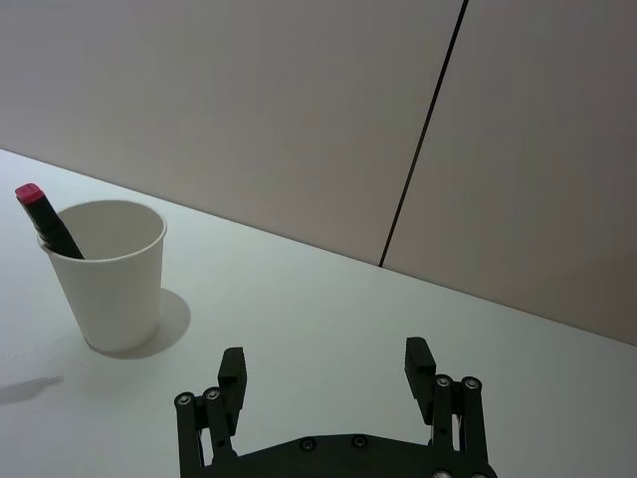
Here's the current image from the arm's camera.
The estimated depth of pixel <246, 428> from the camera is 12.4 inches.
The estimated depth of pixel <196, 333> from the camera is 15.0 inches.
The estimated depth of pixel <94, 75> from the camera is 19.3 inches.
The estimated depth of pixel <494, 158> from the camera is 15.8 inches.
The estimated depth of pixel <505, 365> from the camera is 16.4 inches.
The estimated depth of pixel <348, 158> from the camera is 17.7 inches.
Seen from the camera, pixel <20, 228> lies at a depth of 17.9 inches.
